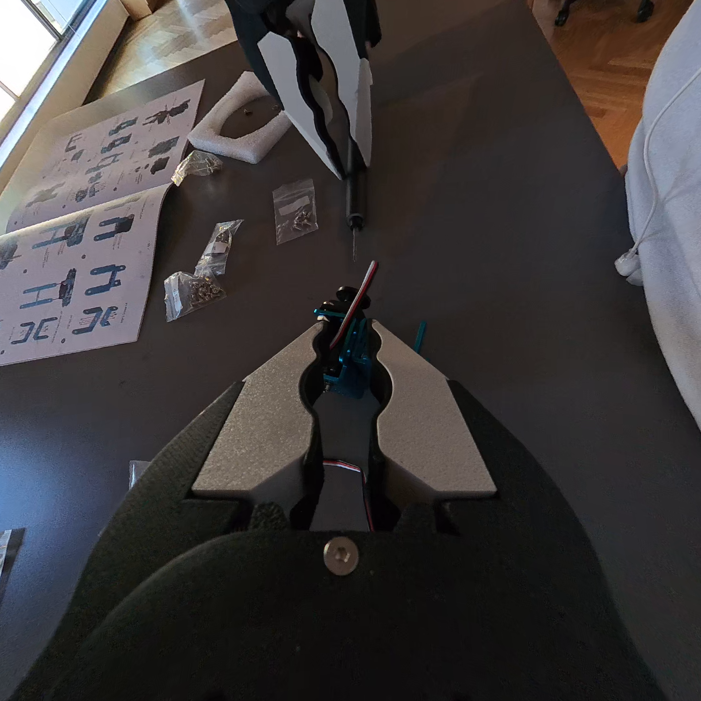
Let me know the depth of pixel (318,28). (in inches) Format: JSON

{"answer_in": 7.7}

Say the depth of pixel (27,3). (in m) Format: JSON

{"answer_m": 3.132}

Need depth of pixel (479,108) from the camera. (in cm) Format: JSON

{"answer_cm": 25.7}

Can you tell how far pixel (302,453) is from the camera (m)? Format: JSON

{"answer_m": 0.072}

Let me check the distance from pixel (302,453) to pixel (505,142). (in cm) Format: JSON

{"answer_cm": 28.6}

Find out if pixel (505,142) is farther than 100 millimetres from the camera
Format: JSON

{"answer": true}

